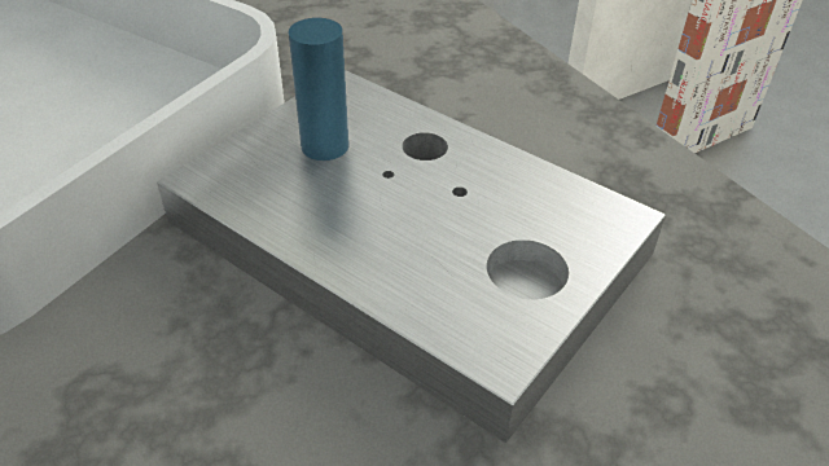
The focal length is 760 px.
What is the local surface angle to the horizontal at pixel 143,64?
Roughly 0 deg.

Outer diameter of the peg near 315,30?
Roughly 0.8 inches.

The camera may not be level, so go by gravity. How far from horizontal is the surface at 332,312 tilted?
Roughly 90 deg.

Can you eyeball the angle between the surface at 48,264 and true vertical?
Roughly 0 deg.

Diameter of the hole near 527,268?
Roughly 1.2 inches.

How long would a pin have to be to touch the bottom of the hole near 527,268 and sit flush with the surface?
Roughly 0.4 inches.

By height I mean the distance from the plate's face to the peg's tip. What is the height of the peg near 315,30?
Roughly 2.2 inches.

